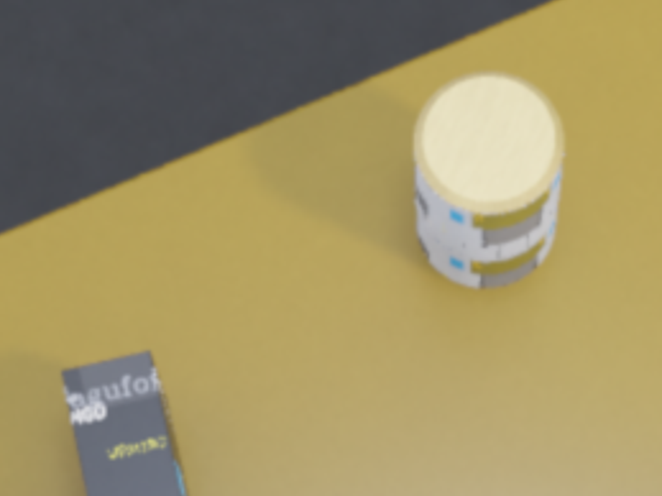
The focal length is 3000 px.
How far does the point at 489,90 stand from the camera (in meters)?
1.323

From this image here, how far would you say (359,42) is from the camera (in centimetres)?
247.0

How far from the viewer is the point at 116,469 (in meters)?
1.311

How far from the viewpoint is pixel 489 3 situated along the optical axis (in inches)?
97.46

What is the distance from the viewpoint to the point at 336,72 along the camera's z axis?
2462 millimetres

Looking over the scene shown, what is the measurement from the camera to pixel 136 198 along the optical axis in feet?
4.736

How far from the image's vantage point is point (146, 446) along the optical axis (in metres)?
1.314
